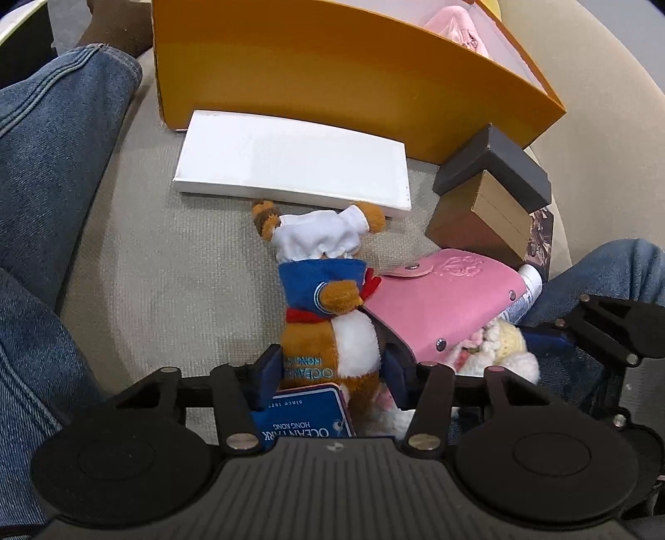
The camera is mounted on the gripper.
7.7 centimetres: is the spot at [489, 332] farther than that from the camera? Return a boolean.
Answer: True
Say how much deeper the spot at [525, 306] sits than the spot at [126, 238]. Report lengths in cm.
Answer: 5.2 centimetres
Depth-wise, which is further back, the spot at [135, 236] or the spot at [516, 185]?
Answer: The spot at [516, 185]
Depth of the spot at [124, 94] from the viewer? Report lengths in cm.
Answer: 16.2 centimetres
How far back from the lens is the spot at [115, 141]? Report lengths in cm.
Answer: 17.0 centimetres
